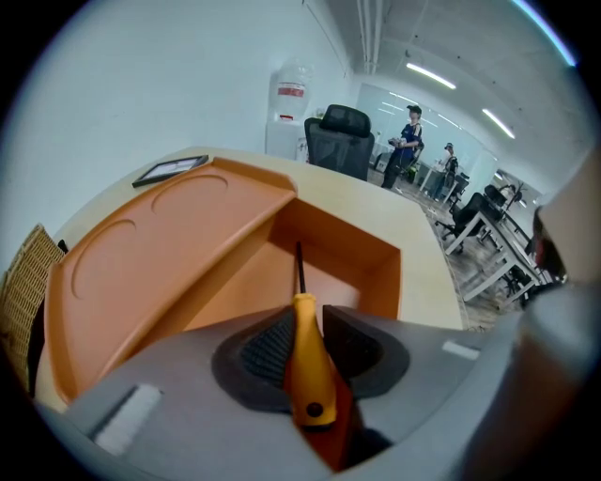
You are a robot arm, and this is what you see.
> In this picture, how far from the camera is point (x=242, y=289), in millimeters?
125 mm
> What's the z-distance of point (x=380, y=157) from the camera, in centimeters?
327.9 cm
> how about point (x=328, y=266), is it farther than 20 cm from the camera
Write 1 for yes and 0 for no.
0
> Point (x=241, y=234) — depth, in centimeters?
9.5 cm
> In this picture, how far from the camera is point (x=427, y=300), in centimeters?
14.5 cm
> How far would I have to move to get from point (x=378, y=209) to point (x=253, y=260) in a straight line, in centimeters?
27.9 cm
